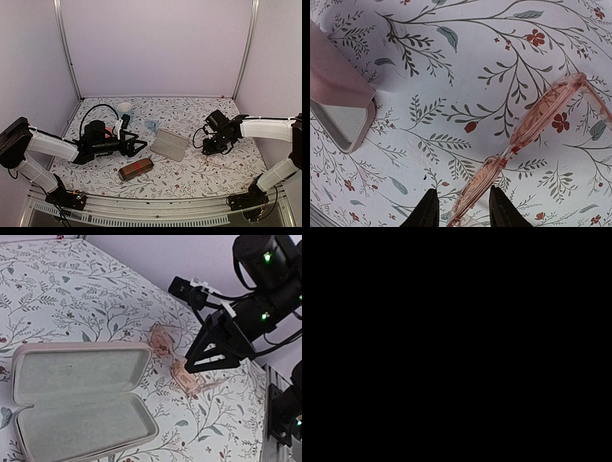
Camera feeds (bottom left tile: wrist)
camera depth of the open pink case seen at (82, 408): 0.277 meters.
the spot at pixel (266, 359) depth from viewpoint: 0.725 meters.
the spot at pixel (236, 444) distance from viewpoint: 0.373 meters.
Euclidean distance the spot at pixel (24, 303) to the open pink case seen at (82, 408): 0.215 meters.
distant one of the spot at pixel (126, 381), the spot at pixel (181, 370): The spot at pixel (181, 370).
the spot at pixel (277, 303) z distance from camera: 0.298 meters.
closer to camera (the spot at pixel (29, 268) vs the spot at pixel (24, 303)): The spot at pixel (24, 303).
